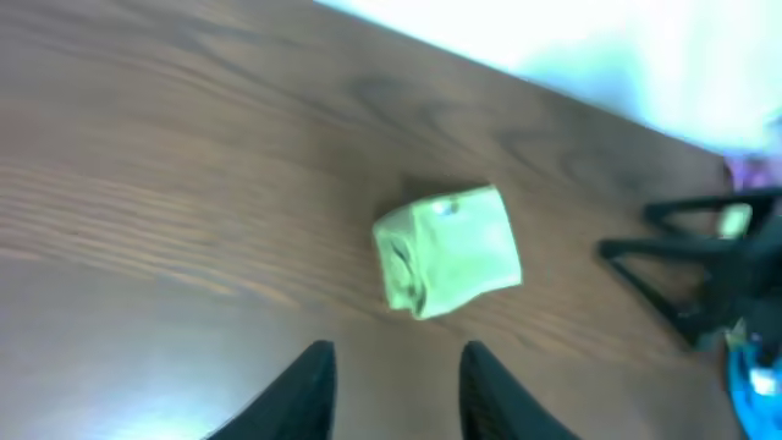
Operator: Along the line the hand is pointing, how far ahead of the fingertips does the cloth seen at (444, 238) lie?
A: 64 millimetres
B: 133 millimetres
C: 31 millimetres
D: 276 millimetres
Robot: D
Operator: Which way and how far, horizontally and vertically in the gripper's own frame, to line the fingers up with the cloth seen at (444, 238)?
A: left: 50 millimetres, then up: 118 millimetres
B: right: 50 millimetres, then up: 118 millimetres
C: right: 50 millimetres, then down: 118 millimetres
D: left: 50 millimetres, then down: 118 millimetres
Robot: C
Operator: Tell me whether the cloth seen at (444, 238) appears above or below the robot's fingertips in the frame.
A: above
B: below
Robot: A
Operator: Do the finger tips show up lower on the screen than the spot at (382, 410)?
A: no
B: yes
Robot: A
